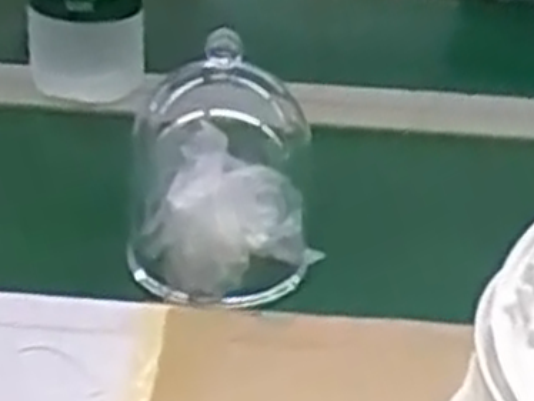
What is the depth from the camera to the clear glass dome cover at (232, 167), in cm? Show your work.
Edges: (223, 27), (223, 305)
Actual span parallel to the image plane: about 19.2 cm
Apparent span = 305 - 27 = 278 px
Focal length: about 1110 px
Depth = focal length * actual span / apparent span = 1110 * 19.2 / 278 = 76.7 cm
